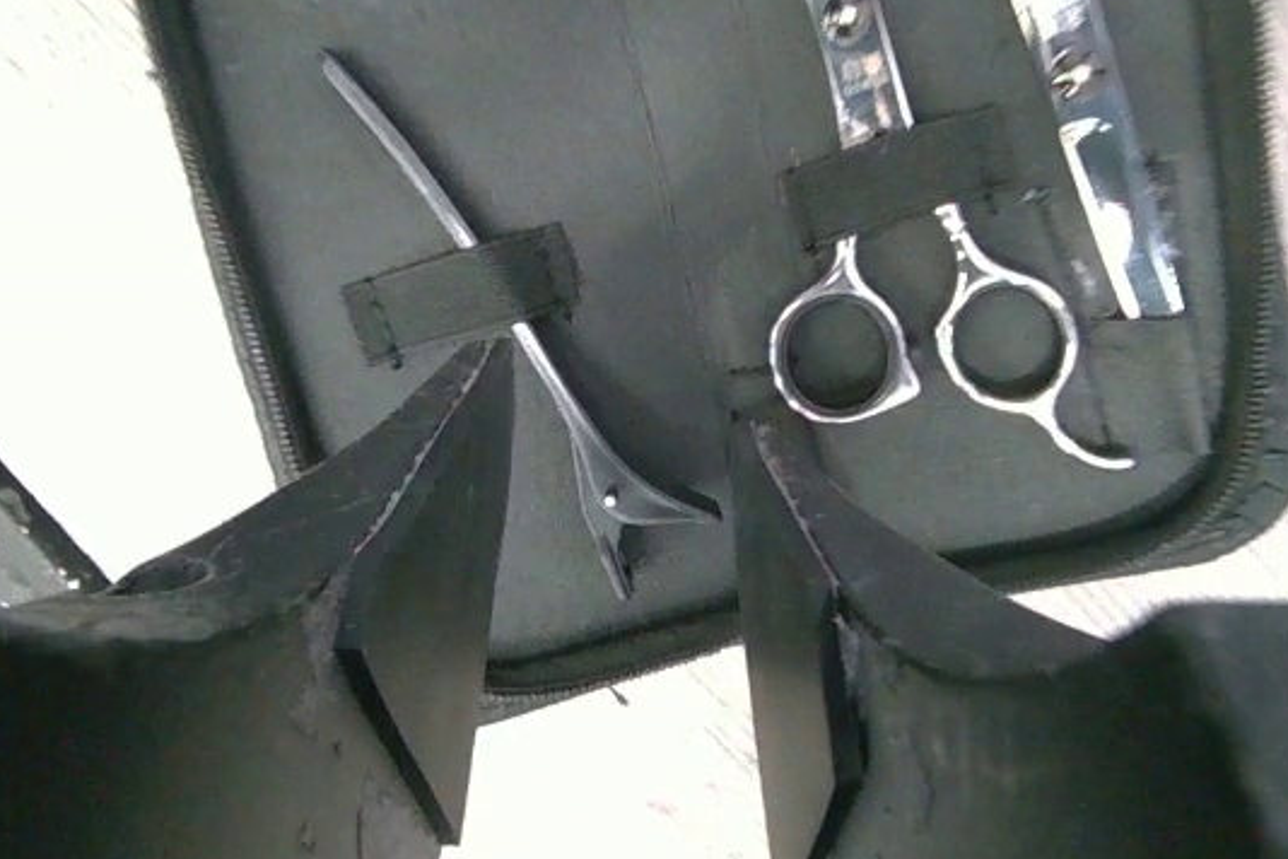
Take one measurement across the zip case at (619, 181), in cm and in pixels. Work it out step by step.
True size ≈ 19.3 cm
Opposite edges: (214, 269), (1261, 42)
Apparent size = √((1261 − 214)² + (269 − 42)²) = 1071 px
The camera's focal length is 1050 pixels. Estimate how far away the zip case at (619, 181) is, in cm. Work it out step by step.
Distance from the camera = focal length × true size ÷ apparent size = 1050 × 19.3 ÷ 1071 = 18.9 cm
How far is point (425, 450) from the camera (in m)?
0.116
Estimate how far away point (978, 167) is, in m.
0.191
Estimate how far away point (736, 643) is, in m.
0.214
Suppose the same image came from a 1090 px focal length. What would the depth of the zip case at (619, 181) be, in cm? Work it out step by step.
Distance from the camera = focal length × true size ÷ apparent size = 1090 × 19.3 ÷ 1071 = 19.6 cm
